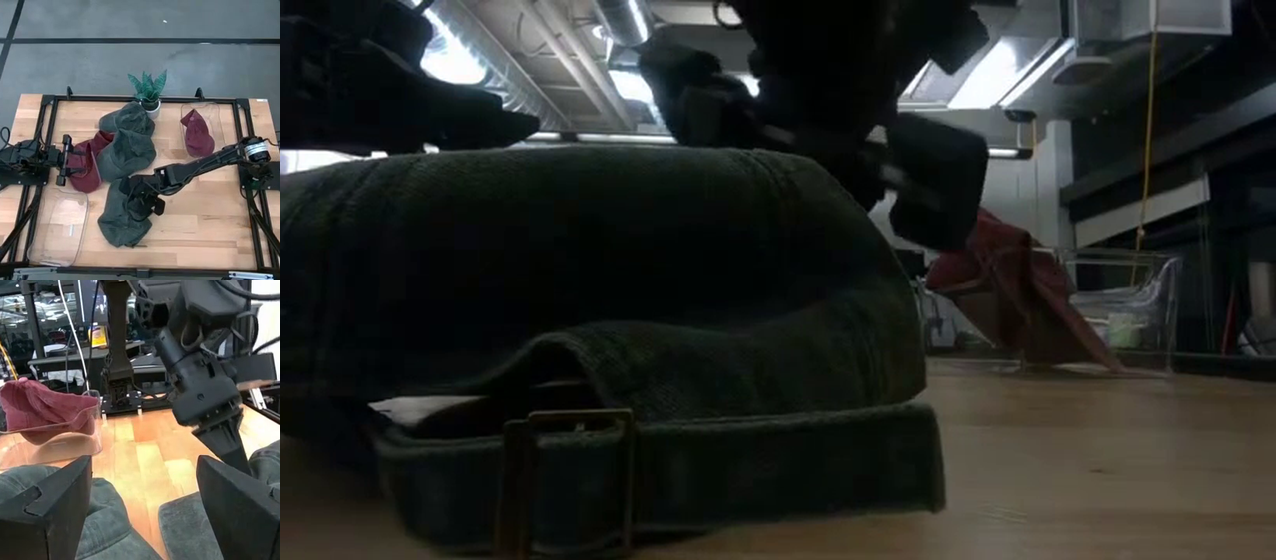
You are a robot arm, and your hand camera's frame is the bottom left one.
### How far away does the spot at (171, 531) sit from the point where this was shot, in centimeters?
About 32.5 cm.

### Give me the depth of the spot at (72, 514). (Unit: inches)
About 3.0 in.

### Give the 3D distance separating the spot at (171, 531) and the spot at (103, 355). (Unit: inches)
About 41.5 in.

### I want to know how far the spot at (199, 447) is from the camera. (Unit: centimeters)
About 53.6 cm.

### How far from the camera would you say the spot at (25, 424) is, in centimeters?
About 49.7 cm.

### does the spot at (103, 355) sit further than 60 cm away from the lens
Yes.

